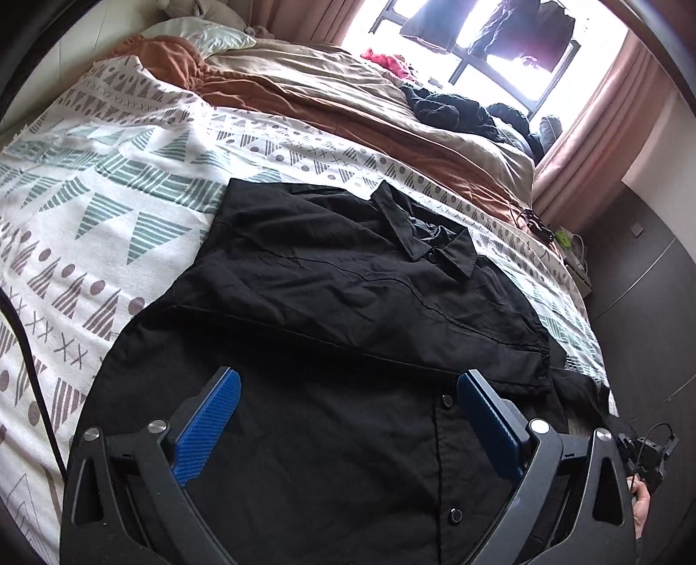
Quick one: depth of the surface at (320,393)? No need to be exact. Close to 17 centimeters.
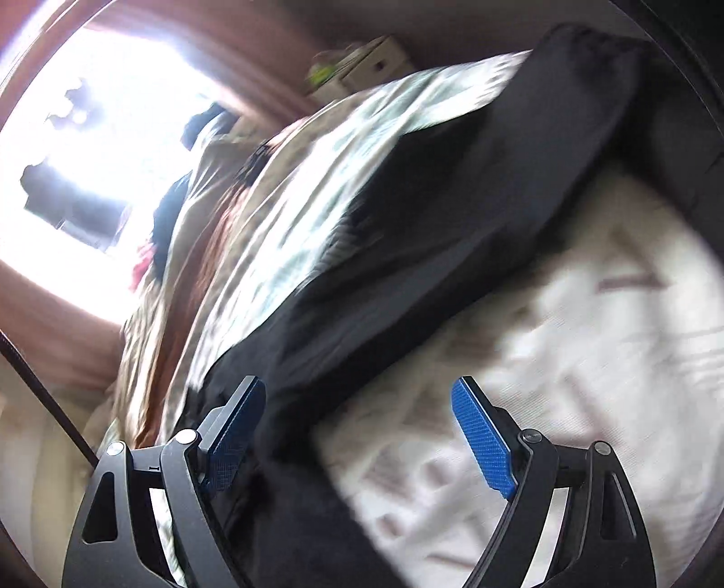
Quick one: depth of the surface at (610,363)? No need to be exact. Close to 8 centimeters.
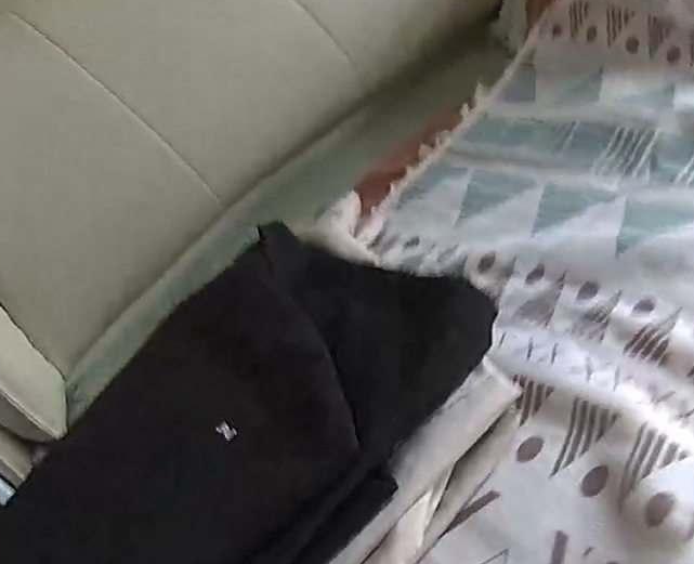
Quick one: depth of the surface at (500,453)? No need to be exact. Close to 37 centimeters.
